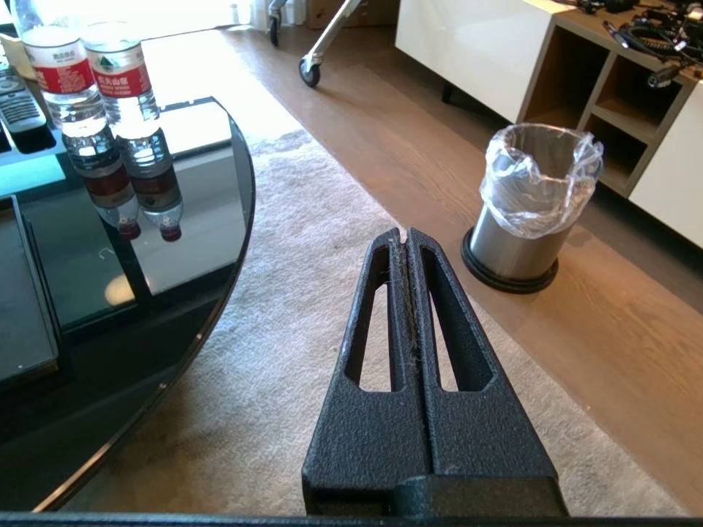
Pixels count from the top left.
the depth at point <435, 206>?
128.9 centimeters.

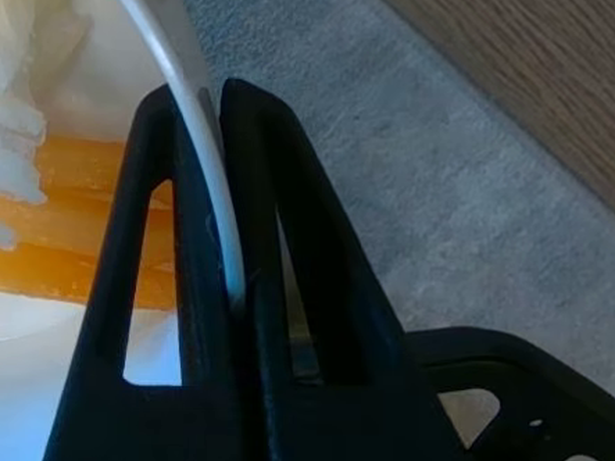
the depth at point <500, 213>?
79.9 centimeters.

